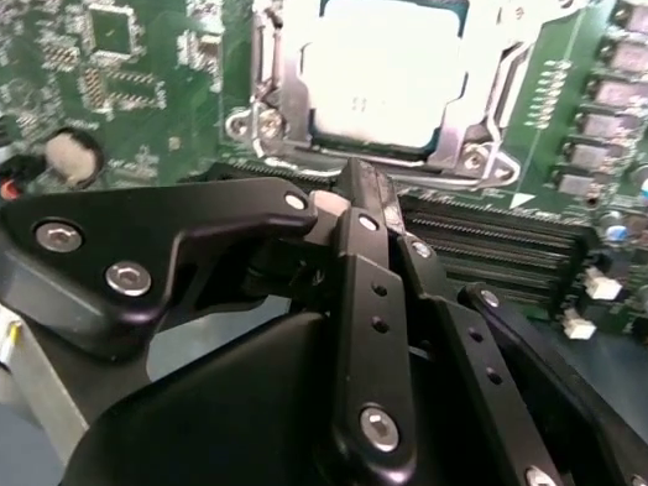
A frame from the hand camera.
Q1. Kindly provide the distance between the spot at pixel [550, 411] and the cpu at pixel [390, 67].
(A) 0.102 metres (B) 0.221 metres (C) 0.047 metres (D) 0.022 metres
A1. A

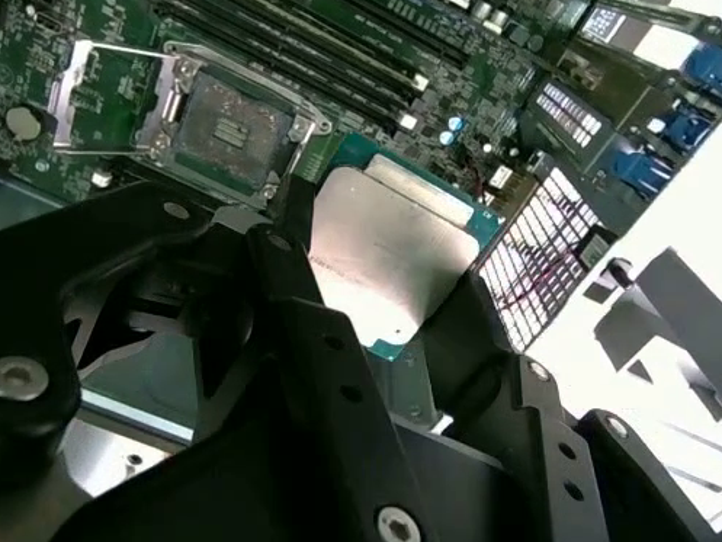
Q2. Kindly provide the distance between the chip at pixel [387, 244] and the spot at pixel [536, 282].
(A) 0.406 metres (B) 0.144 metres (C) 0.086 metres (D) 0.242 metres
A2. B

